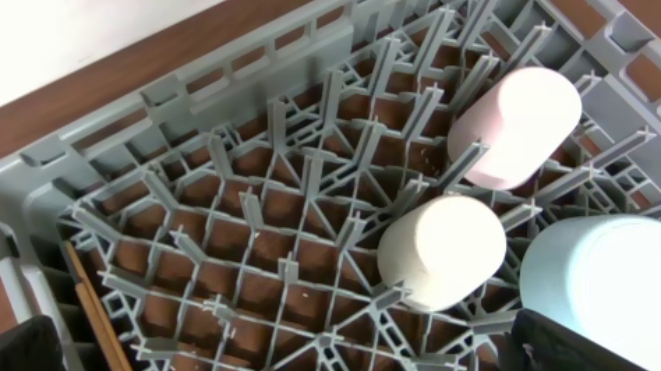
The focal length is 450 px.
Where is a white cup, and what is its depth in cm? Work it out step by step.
Position in the image: (442, 253)
Edges: (398, 285), (491, 209)
Apparent size = sqrt((491 - 398)**2 + (285 - 209)**2) = 120 px
Actual size ~ 7.8 cm
Depth = focal length * actual size / apparent size = 450 * 7.8 / 120 = 29.2 cm
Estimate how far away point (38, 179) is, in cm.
34.5
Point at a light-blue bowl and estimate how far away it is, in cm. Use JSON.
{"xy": [621, 289], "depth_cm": 27.3}
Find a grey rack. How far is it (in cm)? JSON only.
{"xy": [253, 176], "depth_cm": 40.2}
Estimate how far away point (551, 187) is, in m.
0.370
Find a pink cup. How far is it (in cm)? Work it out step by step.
Position in the image: (516, 127)
Edges: (464, 177), (565, 76)
Apparent size = sqrt((565 - 464)**2 + (177 - 76)**2) = 143 px
Actual size ~ 10.2 cm
Depth = focal length * actual size / apparent size = 450 * 10.2 / 143 = 32.1 cm
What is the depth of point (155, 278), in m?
0.382
